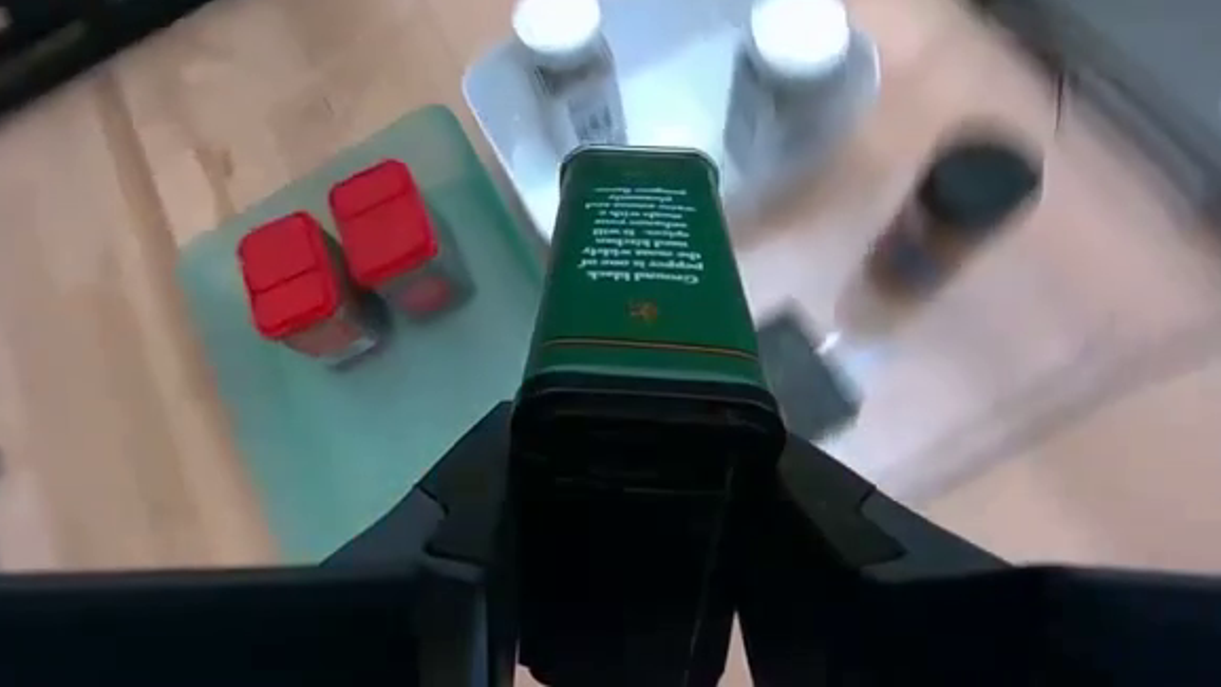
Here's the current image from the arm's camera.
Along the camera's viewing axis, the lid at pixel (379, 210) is 368 millimetres out.
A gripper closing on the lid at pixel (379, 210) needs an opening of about 47 millimetres.
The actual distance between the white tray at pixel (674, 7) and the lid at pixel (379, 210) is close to 231 millimetres.
